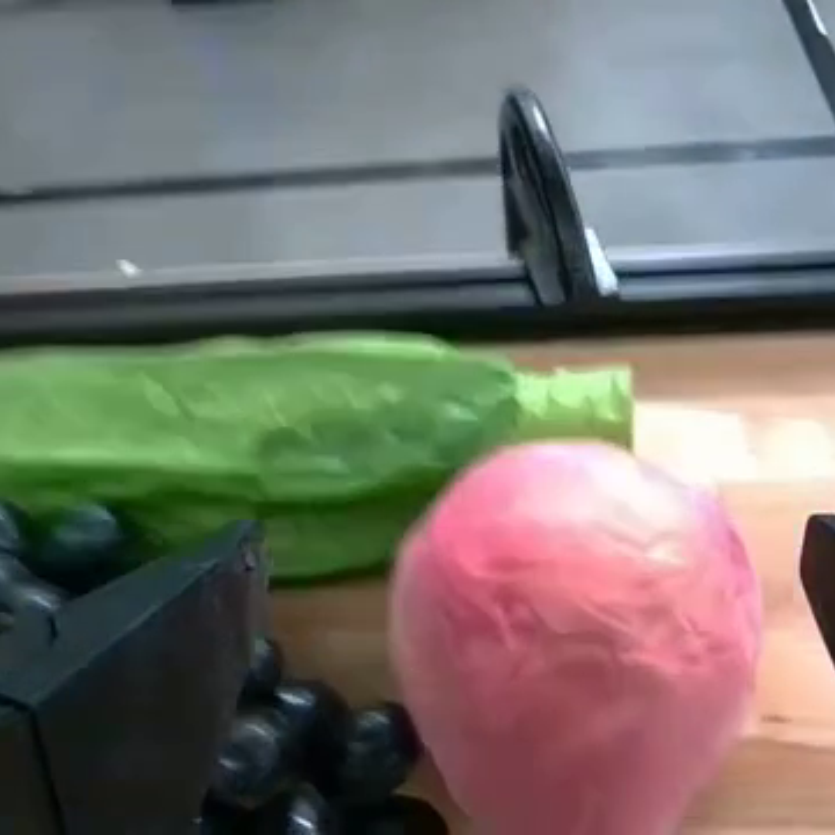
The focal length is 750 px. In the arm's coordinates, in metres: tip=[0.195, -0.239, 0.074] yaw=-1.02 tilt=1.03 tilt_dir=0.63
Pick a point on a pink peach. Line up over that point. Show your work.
Pink peach: pixel (574, 639)
Where the gripper would land: (554, 599)
Offset right in the picture: about 0.003 m
Offset up in the picture: about -0.005 m
Picture right, in the arm's axes = (cos(yaw), sin(yaw)) = (cos(-1.02), sin(-1.02)) = (0.523, -0.852)
Picture up, in the arm's axes = (-sin(yaw), cos(yaw)) = (0.852, 0.523)
Move = offset right * picture right + offset up * picture up = 0.003 * (0.523, -0.852) + (-0.005) * (0.852, 0.523) = (-0.003, -0.005) m
Goal = tip + move = (0.195, -0.239) + (-0.003, -0.005) = (0.192, -0.244) m
Length of the move = sqrt((-0.003)^2 + (-0.005)^2) = 0.006 m
Lined up already (within 0.02 m)? 0.006 < 0.02, so yes
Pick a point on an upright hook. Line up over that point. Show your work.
Upright hook: pixel (541, 198)
Where the gripper would land: (554, 599)
Offset right in the picture: about 0.004 m
Offset up in the picture: about 0.142 m
Picture right, in the arm's axes = (cos(yaw), sin(yaw)) = (cos(-1.02), sin(-1.02)) = (0.523, -0.852)
Picture up, in the arm's axes = (-sin(yaw), cos(yaw)) = (0.852, 0.523)
Move = offset right * picture right + offset up * picture up = 0.004 * (0.523, -0.852) + 0.142 * (0.852, 0.523) = (0.123, 0.071) m
Goal = tip + move = (0.195, -0.239) + (0.123, 0.071) = (0.318, -0.168) m
Length of the move = sqrt(0.123^2 + 0.071^2) = 0.142 m
Lined up already (within 0.02 m)? 0.142 >= 0.02, so no
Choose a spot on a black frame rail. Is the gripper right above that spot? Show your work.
Black frame rail: pixel (414, 293)
Where the gripper would land: (554, 599)
Offset right in the picture: about -0.040 m
Offset up in the picture: about 0.130 m
Picture right, in the arm's axes = (cos(yaw), sin(yaw)) = (cos(-1.02), sin(-1.02)) = (0.523, -0.852)
Picture up, in the arm's axes = (-sin(yaw), cos(yaw)) = (0.852, 0.523)
Move = offset right * picture right + offset up * picture up = -0.040 * (0.523, -0.852) + 0.130 * (0.852, 0.523) = (0.090, 0.102) m
Goal = tip + move = (0.195, -0.239) + (0.090, 0.102) = (0.285, -0.137) m
Length of the move = sqrt(0.090^2 + 0.102^2) = 0.136 m
Lined up (within 0.02 m)? 0.136 >= 0.02, so no
